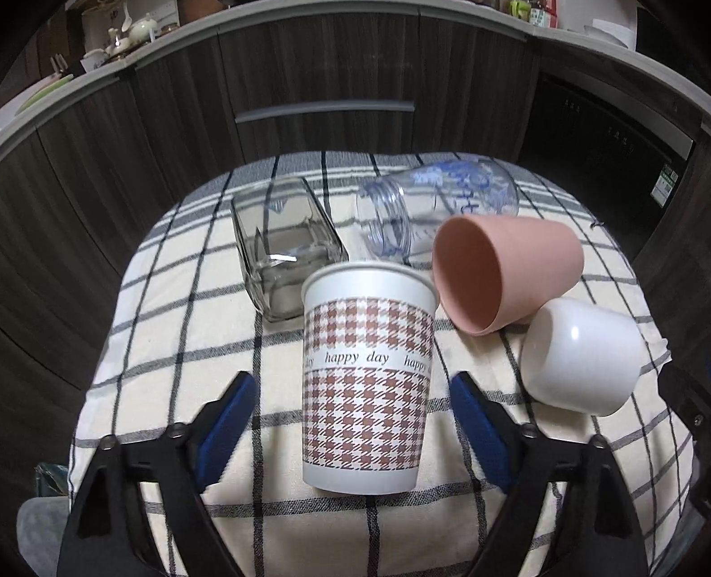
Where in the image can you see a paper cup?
[367, 377]

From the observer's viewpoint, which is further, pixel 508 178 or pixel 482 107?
pixel 482 107

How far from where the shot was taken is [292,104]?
28.51 inches

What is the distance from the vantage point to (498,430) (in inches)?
2.74

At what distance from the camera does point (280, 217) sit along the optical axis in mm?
170

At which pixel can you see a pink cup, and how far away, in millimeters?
(504, 270), 123 millimeters

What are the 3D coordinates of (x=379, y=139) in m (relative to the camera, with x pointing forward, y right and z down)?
(0.831, 0.082, -0.501)

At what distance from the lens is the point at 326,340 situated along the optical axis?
0.109 m

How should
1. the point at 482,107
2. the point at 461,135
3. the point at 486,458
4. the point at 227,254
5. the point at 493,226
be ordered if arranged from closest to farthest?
1. the point at 486,458
2. the point at 493,226
3. the point at 227,254
4. the point at 482,107
5. the point at 461,135

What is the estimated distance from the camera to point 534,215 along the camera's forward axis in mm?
259

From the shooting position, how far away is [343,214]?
0.828 feet

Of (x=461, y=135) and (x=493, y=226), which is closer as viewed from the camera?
(x=493, y=226)

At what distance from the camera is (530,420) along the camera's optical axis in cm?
13.2

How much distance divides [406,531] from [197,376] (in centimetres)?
15.6

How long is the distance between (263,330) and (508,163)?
1.316ft

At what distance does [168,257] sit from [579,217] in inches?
19.04

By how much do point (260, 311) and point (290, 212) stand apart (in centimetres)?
6.8

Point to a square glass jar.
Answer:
(284, 247)

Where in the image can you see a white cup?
(580, 355)

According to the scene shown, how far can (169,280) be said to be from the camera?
8.10 inches

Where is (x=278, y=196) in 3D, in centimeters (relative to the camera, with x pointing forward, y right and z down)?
(18.4, -5.5, -6.6)
